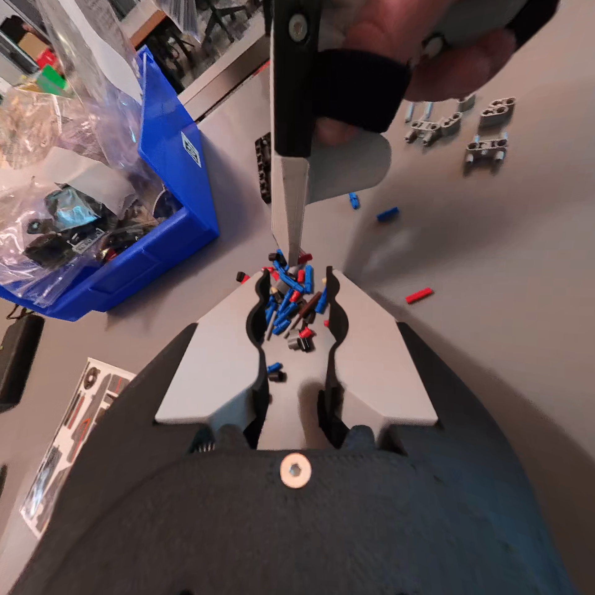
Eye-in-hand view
(1) the depth at the grey table seen at column 482, row 257? Roughly is fine.
Solution: 6 inches
(2) What distance is there between the blue bin seen at column 174, row 180 and the grey table seen at column 482, row 257? Roughly is fine.
Solution: 9 inches
(3) Which of the blue bin seen at column 174, row 180 and the sticker sheet seen at column 74, row 434 is at the greater distance from the camera?
Solution: the sticker sheet
